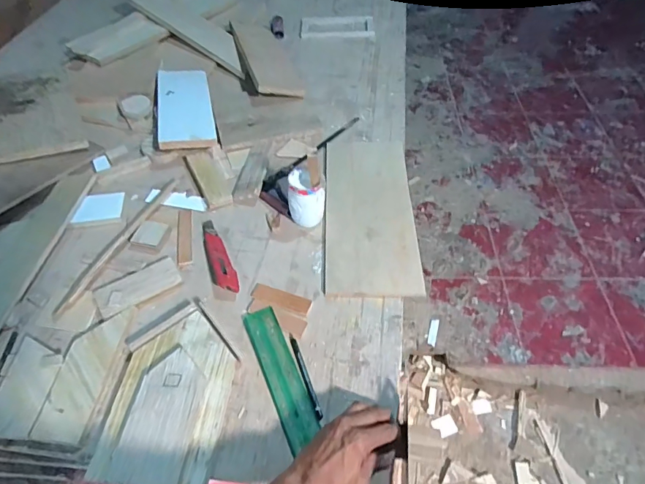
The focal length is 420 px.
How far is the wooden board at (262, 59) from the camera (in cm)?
105.8
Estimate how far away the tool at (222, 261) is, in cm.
69.4
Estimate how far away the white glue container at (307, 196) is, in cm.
71.3
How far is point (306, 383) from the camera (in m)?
0.572
